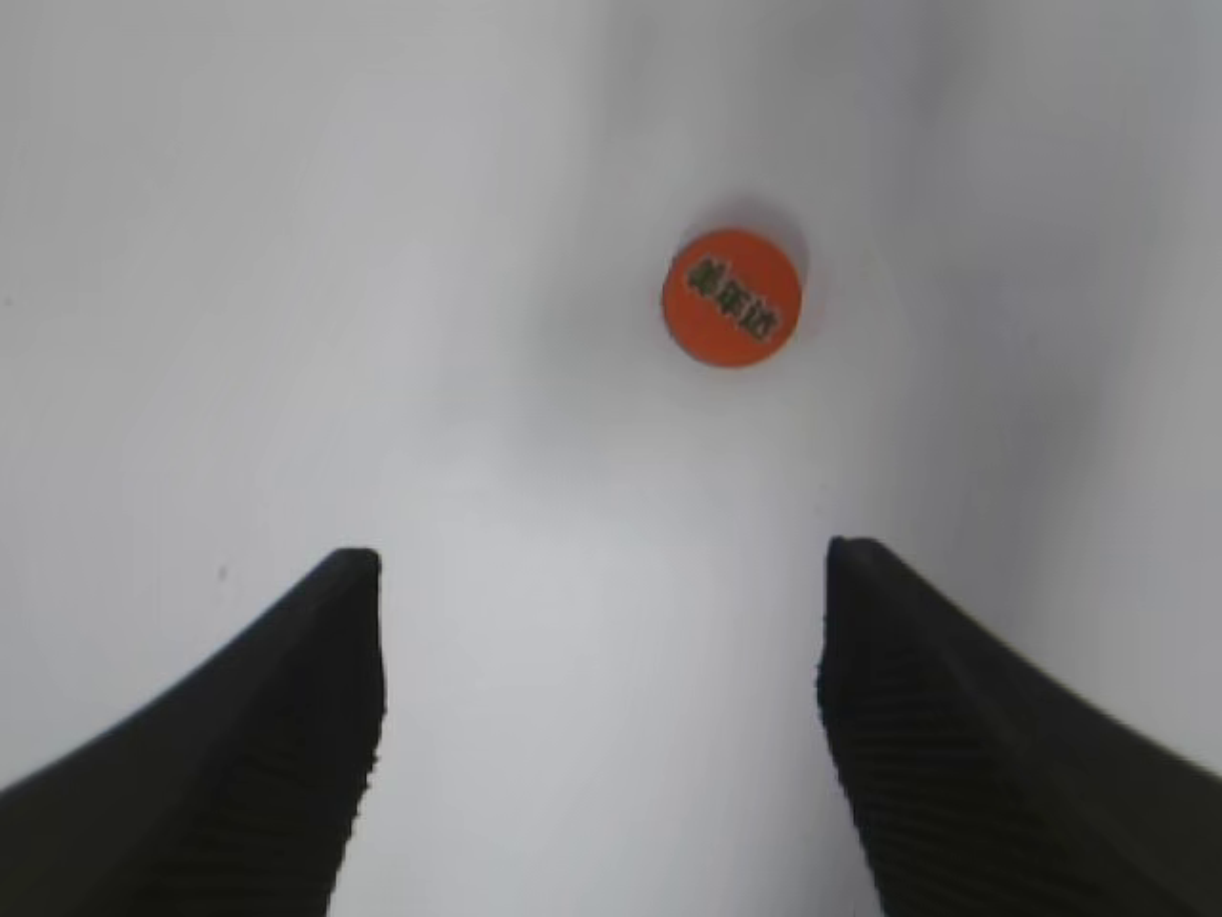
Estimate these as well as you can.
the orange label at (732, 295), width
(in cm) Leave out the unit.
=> 2.6
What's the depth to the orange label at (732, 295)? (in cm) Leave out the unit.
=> 17.8
